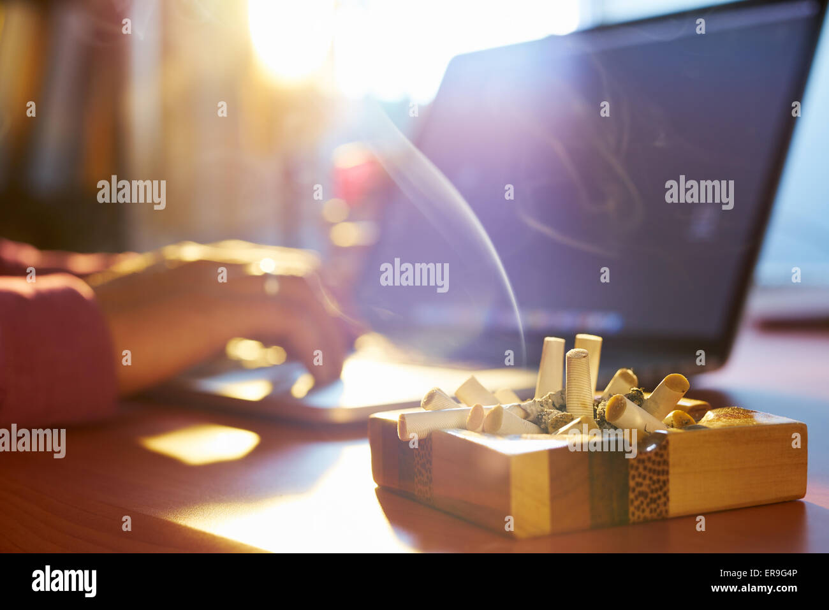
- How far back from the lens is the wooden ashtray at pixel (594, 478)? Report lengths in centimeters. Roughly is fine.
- About 34 centimeters.
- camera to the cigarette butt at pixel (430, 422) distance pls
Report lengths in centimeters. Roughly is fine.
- About 38 centimeters.
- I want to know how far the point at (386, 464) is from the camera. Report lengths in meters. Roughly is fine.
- About 0.39 meters.
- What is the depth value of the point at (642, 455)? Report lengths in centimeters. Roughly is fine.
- About 35 centimeters.
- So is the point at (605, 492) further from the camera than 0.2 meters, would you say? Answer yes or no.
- Yes.
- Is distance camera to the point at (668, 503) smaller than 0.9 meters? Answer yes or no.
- Yes.
